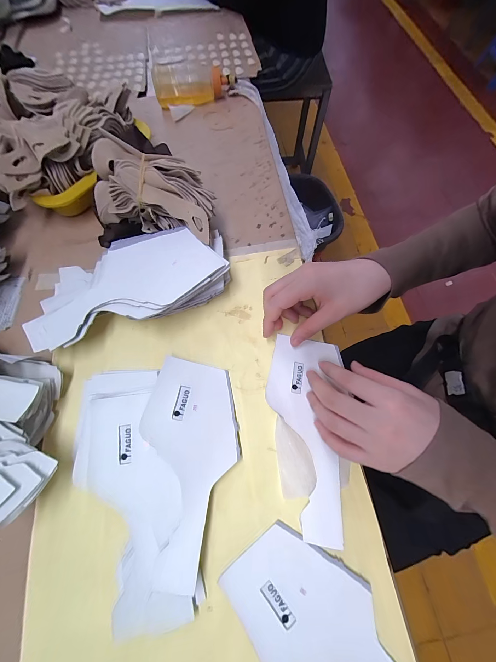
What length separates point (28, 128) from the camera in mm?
299

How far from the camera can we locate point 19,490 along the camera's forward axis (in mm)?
205

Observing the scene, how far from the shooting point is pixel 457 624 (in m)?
0.742

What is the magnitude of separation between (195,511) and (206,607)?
0.258 feet

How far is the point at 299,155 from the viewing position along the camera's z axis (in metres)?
1.298

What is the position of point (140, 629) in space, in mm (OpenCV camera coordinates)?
(-85, 238, 199)

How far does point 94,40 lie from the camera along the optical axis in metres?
0.625

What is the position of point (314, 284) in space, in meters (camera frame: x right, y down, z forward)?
(0.067, -0.046, 0.250)

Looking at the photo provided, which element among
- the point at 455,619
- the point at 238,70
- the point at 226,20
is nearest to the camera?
the point at 238,70

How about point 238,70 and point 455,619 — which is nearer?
point 238,70

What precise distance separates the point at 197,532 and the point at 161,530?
0.033 metres

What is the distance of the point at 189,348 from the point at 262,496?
171 mm

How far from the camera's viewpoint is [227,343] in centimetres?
29.8

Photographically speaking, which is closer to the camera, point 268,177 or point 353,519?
point 353,519

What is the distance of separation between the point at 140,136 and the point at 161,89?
18.4cm

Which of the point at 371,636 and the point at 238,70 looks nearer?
the point at 371,636

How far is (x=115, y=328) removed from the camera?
301 mm

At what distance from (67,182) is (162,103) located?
246 millimetres

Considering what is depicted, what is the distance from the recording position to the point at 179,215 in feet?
0.932

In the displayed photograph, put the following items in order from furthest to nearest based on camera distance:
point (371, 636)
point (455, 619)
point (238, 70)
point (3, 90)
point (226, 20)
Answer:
point (455, 619), point (226, 20), point (238, 70), point (3, 90), point (371, 636)

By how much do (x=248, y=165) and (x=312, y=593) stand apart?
1.707 ft

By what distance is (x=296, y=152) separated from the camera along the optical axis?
129.2 centimetres

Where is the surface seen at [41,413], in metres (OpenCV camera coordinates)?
(-0.212, 0.084, 0.256)
